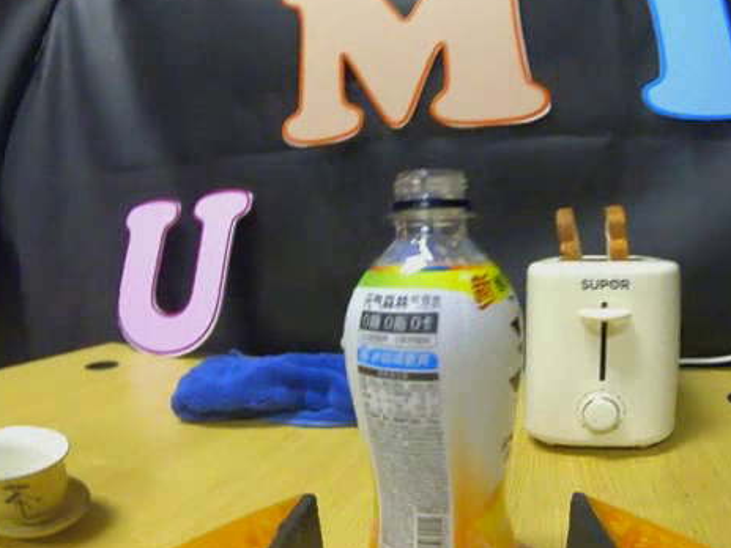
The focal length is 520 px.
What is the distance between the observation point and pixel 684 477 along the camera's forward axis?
0.280 meters

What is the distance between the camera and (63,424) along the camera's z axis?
1.564 feet

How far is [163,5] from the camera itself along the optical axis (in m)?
0.934

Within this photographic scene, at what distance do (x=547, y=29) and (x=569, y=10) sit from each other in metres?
0.046

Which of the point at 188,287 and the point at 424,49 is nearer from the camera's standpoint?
the point at 424,49

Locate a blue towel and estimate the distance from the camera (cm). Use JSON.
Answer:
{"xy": [262, 386], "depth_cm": 48.2}

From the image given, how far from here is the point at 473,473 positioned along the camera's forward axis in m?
0.153

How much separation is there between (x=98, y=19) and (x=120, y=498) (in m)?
1.324

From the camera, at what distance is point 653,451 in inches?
13.21

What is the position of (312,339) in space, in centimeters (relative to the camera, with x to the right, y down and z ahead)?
(-8.4, 11.5, 78.5)

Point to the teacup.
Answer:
(18, 476)

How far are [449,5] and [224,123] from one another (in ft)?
1.436

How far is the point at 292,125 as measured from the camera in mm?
770

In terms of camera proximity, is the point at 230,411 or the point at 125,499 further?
the point at 230,411

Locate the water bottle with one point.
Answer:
[430, 405]

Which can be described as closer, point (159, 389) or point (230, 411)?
point (230, 411)

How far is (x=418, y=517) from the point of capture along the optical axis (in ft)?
0.517

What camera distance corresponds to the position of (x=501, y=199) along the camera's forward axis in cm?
63.1

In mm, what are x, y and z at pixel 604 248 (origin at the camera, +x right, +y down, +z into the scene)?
(291, -38, 571)

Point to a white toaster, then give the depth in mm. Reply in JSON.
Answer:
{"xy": [601, 350], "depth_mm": 345}

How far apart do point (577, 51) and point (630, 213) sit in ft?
0.841
